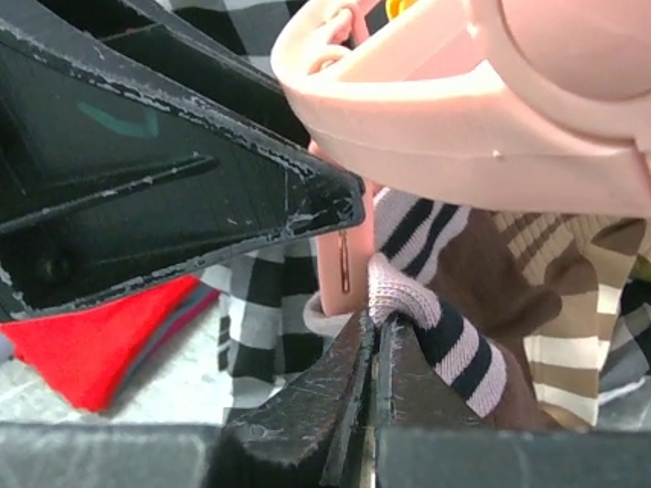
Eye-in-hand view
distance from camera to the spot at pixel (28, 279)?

about 0.146 meters

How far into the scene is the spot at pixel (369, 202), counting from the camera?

about 0.150 meters

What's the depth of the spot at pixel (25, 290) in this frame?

about 0.145 meters

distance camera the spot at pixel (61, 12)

about 0.154 meters

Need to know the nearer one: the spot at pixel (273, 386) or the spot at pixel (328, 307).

the spot at pixel (328, 307)

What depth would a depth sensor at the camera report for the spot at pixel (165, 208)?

about 0.145 meters

